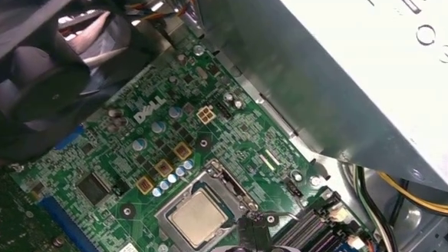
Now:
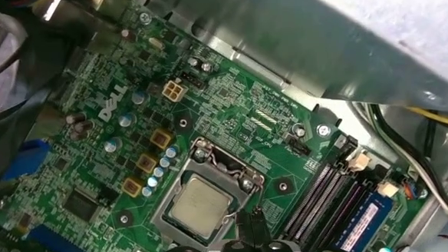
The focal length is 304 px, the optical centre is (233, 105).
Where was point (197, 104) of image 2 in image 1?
[219, 131]
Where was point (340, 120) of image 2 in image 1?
[329, 176]
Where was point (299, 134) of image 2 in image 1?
[297, 178]
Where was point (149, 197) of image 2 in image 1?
[156, 198]
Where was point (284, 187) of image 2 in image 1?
[272, 220]
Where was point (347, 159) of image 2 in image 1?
[329, 209]
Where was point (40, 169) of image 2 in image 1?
[66, 147]
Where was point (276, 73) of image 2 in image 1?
[289, 124]
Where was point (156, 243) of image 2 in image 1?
[148, 241]
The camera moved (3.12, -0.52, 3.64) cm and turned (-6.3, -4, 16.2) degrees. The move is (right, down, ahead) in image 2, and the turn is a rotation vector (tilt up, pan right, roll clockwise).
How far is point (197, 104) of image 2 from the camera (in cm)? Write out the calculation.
Same point in image 1: (219, 131)
Lens distortion: small
Corrected for the turn = (219, 131) rotated by (6.3, 4, -16.2) degrees = (243, 98)
Parallax in x = 243 − 197 = 46 px
Pixels from centre = 243 − 233 = 10 px
Depth = (focal length × move right − pixels from centre × move ahead) ÷ parallax = (304 × 3.12 − 10 × 3.64) ÷ 46 = (948.48 − 36.4) ÷ 46 = 912.08 ÷ 46 = 19.8 cm
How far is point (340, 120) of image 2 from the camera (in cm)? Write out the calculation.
Same point in image 1: (329, 176)
Lens distortion: small
Corrected for the turn = (329, 176) rotated by (6.3, 4, -16.2) degrees = (363, 111)
Parallax in x = 363 − 340 = 23 px
Pixels from centre = 363 − 233 = 130 px
Depth = (focal length × move right − pixels from centre × move ahead) ÷ parallax = (304 × 3.12 − 130 × 3.64) ÷ 23 = (948.48 − 473.2) ÷ 23 = 475.28 ÷ 23 = 20.7 cm
